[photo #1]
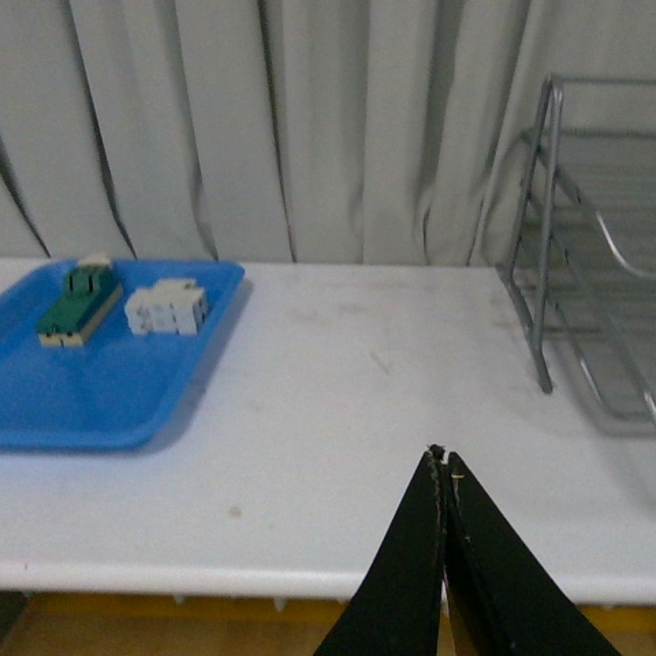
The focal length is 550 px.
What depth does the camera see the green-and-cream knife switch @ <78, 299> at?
60.6cm
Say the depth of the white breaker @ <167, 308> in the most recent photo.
58.4cm
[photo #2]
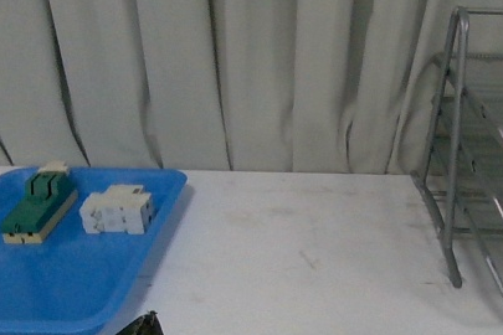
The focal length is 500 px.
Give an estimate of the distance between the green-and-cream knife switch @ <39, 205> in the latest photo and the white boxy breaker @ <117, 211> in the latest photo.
10.6cm
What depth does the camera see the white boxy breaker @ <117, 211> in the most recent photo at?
59.5cm
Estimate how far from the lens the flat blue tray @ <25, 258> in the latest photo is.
56.3cm
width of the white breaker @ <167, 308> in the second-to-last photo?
8.7cm
